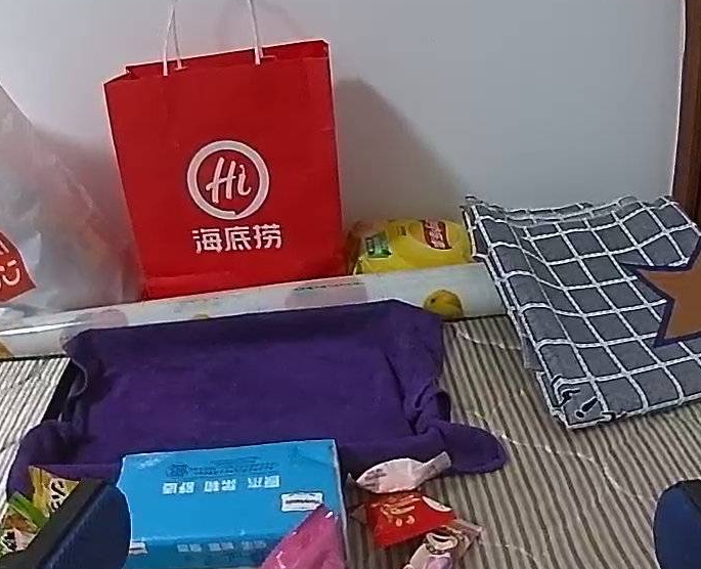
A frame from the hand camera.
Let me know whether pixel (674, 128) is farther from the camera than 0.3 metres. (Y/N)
Y
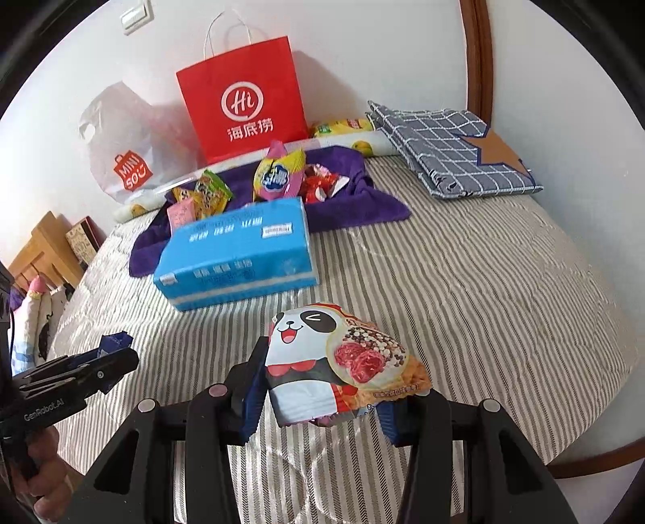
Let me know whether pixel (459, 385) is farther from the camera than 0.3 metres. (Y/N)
N
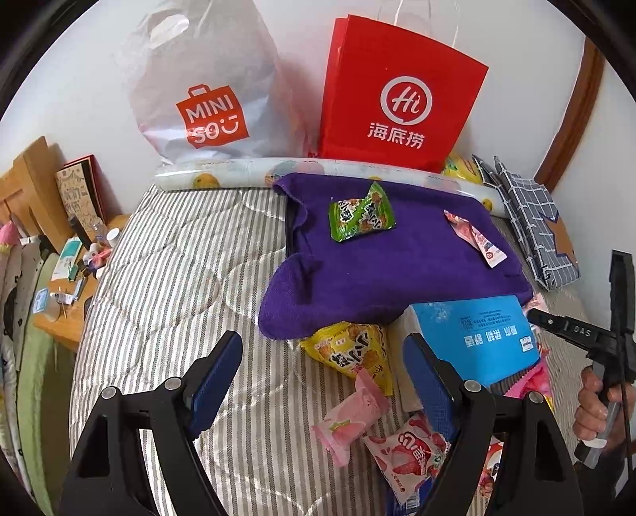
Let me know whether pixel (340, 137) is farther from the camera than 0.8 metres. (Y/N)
N
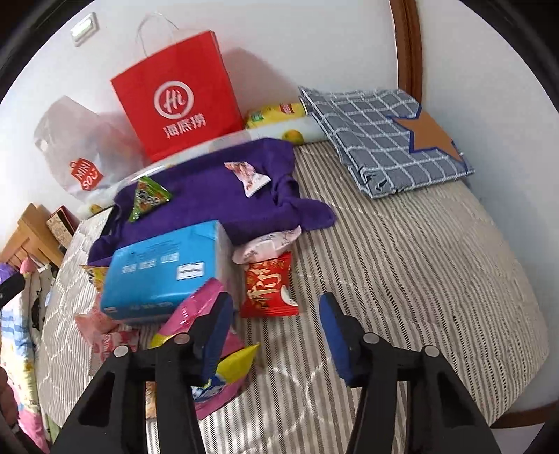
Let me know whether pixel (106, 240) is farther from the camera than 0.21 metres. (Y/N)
Y
